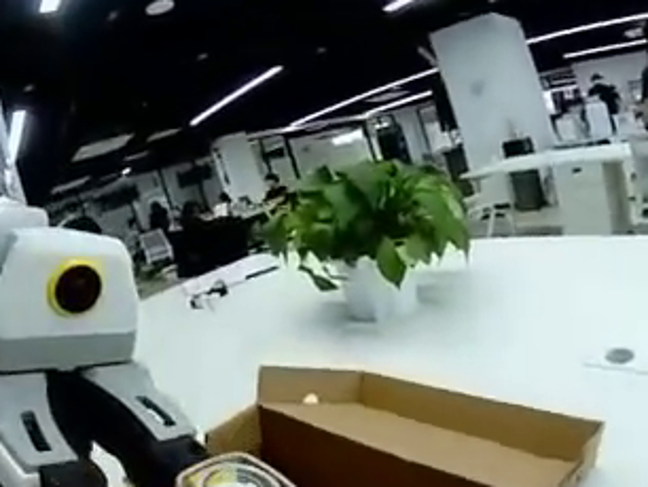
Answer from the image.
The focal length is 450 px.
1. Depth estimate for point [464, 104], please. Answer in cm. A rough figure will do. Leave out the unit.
544
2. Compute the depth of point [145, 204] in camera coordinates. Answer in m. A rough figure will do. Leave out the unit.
5.84
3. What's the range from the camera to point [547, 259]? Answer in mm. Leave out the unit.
889
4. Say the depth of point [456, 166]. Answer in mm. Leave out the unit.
5742
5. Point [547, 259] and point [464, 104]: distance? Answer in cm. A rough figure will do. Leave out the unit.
510
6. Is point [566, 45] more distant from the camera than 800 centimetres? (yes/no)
no
